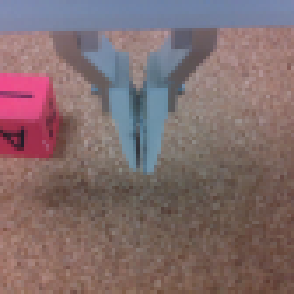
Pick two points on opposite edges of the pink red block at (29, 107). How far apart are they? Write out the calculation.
Real size ≈ 4.6 cm
Edge pixels: (29, 75), (29, 155)
Size in the image = 155 - 75 = 80 px
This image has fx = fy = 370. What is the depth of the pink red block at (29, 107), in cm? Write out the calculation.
Distance from the camera = focal length × real size / size in the image = 370 × 4.6 / 80 = 21.3 cm
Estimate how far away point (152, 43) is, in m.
0.29
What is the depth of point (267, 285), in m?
0.18
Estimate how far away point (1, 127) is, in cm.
20.1
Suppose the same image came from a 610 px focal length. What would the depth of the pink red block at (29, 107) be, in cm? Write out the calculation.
Distance from the camera = focal length × real size / size in the image = 610 × 4.6 / 80 = 35.1 cm
